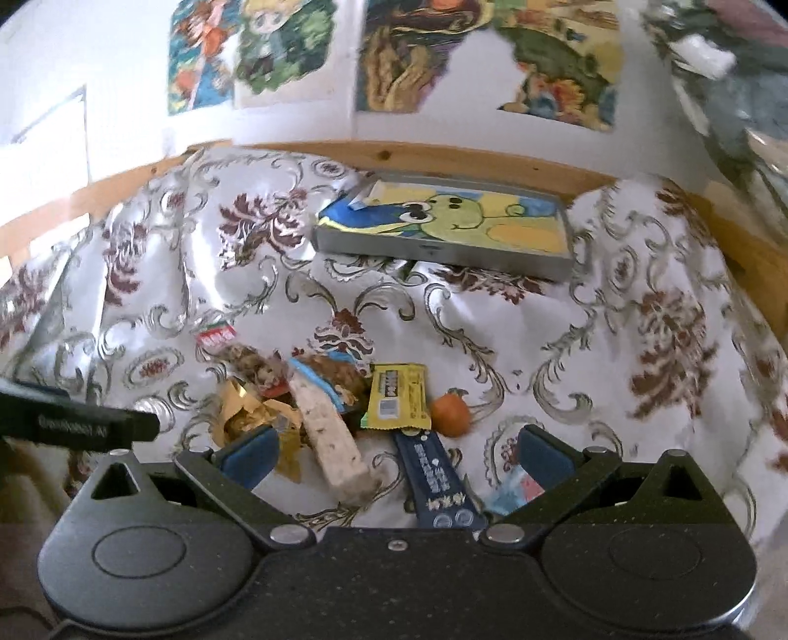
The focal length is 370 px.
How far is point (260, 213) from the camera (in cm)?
52.3
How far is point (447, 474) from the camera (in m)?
0.257
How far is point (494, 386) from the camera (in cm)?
37.3
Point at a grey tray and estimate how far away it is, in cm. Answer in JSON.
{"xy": [443, 251], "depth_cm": 45.5}
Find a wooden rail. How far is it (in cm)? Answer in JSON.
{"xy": [443, 152], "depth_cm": 61.6}
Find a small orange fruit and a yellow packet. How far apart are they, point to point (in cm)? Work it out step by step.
Small orange fruit: pixel (451, 413), depth ~ 31.4 cm
Yellow packet: pixel (396, 396), depth ~ 32.7 cm
Offset across the image ~ 5.0 cm
Depth offset = 32.7 - 31.4 = 1.3 cm
Straight-line distance = sqrt(offset across the image**2 + depth offset**2) = sqrt(5.0**2 + 1.3**2) = 5.2 cm
